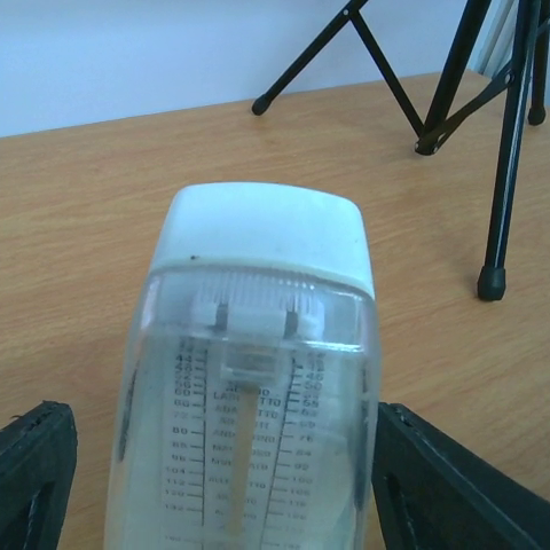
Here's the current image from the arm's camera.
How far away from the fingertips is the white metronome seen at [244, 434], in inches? 0.7 in.
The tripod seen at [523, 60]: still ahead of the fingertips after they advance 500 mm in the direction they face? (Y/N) N.
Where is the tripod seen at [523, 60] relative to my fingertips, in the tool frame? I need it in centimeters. 21.0 cm to the right; 6.9 cm up; 28.2 cm forward.
